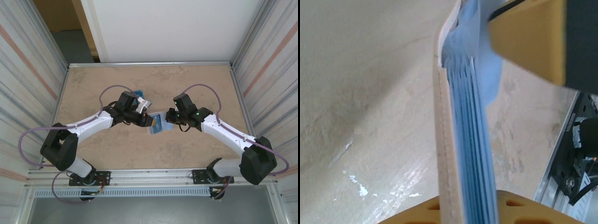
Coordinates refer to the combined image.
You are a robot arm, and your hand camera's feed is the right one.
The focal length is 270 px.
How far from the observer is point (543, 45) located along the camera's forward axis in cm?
10.0

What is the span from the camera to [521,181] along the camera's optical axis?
0.32 m

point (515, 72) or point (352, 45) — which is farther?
point (515, 72)

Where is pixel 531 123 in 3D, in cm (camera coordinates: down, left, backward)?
(1.5, -11.2, -35.3)

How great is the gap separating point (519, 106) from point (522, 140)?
4.4cm

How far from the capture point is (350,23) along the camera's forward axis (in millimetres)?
215

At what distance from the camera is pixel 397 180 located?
22.0 cm

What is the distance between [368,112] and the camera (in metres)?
0.21

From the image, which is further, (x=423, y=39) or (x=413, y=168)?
(x=423, y=39)

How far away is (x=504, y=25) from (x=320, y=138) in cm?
14.6

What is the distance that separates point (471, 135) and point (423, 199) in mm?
187

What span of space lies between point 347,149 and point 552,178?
0.938 ft

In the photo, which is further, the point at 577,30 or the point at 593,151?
the point at 593,151

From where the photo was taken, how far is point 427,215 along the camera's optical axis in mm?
75

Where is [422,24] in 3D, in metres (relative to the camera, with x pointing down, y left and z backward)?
(-0.085, 0.025, -0.260)

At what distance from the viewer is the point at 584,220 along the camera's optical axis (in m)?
0.40

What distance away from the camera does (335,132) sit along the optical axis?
196 millimetres
